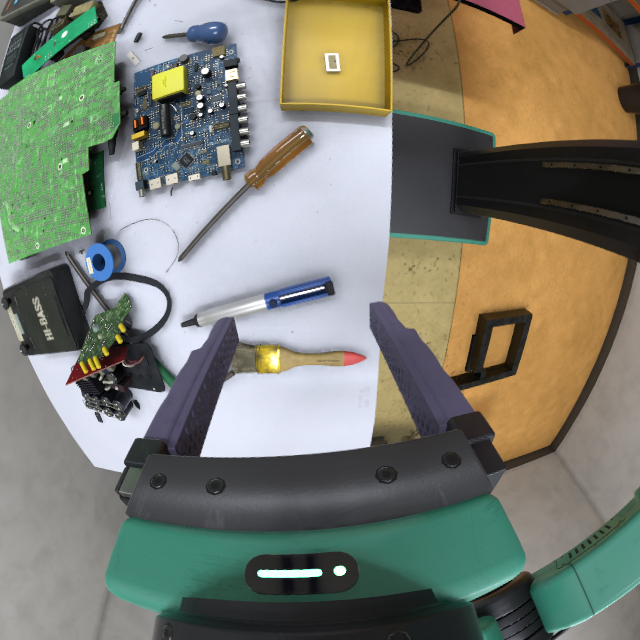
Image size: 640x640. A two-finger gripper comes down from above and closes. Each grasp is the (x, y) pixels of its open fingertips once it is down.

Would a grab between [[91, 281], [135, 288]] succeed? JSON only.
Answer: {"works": false, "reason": "slips"}

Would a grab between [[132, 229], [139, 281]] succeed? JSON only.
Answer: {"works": false, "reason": "misses"}

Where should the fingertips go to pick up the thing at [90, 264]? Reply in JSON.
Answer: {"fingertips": [[101, 232], [118, 282]]}

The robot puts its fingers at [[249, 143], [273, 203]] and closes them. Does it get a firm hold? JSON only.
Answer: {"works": false, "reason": "blocked"}

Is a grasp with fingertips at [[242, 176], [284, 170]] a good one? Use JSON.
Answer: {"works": false, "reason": "finger_hits_object"}

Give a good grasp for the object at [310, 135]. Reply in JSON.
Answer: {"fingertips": [[248, 158], [277, 187]]}

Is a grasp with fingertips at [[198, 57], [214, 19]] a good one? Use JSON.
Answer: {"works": true}

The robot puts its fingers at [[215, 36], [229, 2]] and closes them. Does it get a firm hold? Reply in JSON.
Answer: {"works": false, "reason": "finger_hits_object"}

